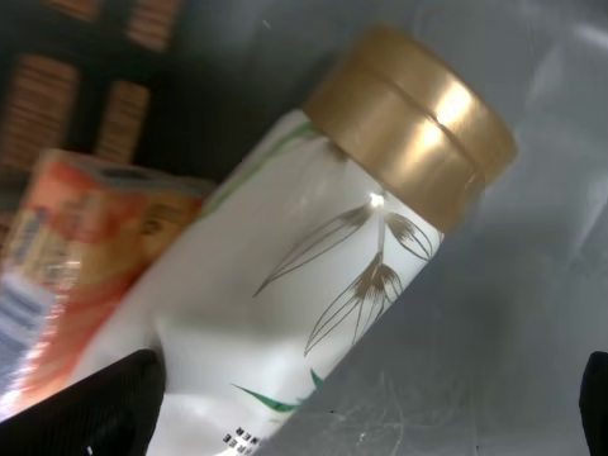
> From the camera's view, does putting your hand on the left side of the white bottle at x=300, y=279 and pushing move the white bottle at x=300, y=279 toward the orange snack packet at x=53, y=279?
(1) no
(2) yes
1
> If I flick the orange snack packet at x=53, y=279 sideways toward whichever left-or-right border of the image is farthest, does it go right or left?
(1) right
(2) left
1
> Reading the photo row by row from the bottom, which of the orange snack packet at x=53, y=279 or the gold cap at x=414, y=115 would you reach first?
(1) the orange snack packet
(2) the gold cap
1
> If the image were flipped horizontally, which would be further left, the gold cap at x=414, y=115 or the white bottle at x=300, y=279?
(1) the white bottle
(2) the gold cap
2
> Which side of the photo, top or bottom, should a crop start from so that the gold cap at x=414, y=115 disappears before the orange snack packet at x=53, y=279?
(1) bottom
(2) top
2
